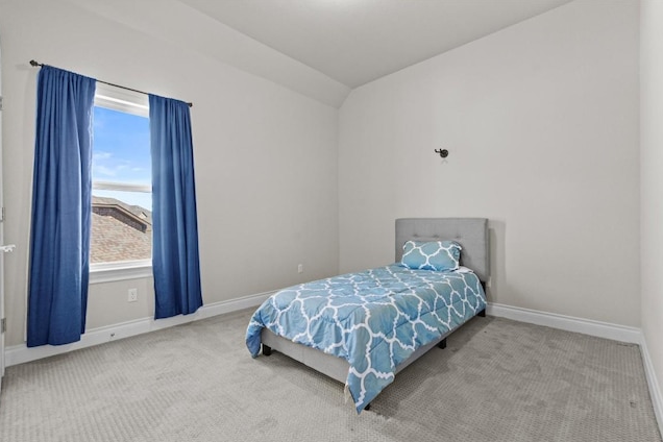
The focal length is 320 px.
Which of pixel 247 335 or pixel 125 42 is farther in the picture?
pixel 125 42

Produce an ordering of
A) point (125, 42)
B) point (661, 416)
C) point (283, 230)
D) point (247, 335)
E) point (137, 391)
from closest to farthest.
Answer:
1. point (661, 416)
2. point (137, 391)
3. point (247, 335)
4. point (125, 42)
5. point (283, 230)

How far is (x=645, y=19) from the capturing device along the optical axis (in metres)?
2.27

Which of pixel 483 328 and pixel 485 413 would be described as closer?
pixel 485 413

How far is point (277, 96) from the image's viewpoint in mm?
4116

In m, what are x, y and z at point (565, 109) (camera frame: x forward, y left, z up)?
(2.96, -2.16, 1.02)

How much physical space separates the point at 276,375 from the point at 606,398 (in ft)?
6.44

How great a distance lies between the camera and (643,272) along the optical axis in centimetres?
242

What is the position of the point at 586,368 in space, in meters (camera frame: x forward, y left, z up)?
(2.20, -1.75, -1.01)

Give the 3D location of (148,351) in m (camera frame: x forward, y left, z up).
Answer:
(2.56, 1.46, -1.04)

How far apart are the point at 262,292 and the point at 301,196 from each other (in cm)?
137

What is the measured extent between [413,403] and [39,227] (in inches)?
111

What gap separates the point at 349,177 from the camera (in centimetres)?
477

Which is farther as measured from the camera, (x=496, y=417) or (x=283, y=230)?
(x=283, y=230)

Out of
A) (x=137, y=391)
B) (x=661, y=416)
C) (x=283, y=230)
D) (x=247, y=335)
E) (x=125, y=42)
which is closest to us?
(x=661, y=416)

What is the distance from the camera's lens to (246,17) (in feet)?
10.1

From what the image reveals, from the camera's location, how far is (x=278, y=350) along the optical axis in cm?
232

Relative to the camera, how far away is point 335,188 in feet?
16.0

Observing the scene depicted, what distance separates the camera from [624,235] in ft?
8.82

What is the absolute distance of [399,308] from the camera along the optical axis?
6.76 ft

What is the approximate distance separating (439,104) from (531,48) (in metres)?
0.99

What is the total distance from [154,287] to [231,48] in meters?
2.57

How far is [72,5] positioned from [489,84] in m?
3.87
